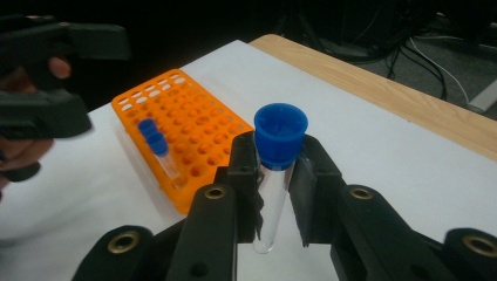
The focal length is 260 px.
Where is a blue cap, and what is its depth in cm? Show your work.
Location: (156, 141)
Opposite edges: (152, 133), (163, 155)
Apparent size = √((163 - 152)² + (155 - 133)²) = 25 px
Actual size ≈ 2.2 cm
Distance = focal length × actual size / apparent size = 260 × 2.2 / 25 = 22.9 cm
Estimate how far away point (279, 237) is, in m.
0.264
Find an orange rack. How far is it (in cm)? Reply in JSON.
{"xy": [199, 125], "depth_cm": 32.8}
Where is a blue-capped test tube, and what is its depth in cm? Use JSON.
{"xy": [277, 153], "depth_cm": 7.7}
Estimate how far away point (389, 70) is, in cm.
145.7
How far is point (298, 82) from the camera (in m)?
0.441
